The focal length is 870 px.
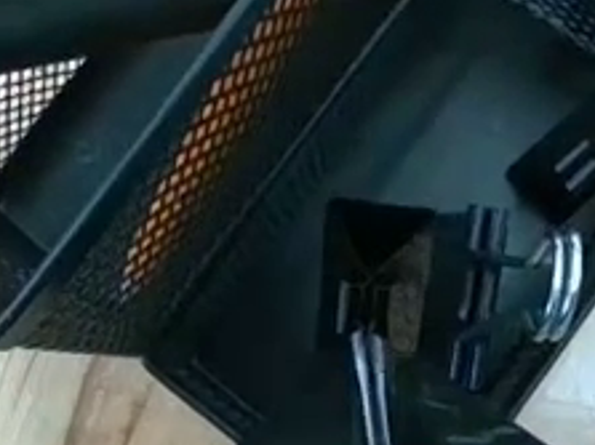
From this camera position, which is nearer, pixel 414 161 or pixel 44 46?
pixel 44 46

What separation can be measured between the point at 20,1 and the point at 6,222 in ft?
0.254

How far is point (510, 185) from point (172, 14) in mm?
82

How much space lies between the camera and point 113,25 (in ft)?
0.379

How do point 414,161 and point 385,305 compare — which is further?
point 414,161

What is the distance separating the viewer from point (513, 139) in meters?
0.176

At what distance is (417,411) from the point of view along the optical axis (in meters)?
0.087

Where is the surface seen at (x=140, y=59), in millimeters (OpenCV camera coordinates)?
(-33, -34, 183)

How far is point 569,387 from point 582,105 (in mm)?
56

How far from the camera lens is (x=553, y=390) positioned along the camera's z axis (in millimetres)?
168

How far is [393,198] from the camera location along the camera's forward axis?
0.572 feet

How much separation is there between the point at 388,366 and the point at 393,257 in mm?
16

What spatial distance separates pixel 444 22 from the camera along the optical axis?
182 millimetres

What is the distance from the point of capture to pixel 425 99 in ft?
0.585

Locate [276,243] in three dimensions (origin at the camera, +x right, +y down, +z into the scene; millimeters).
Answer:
(-4, 4, 173)

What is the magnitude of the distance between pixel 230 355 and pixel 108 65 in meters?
0.066

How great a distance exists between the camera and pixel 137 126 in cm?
18.0

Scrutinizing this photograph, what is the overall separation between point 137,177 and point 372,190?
0.098 m

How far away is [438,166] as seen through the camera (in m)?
0.175

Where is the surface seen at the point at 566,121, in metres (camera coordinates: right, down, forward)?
(0.052, -0.020, 0.168)
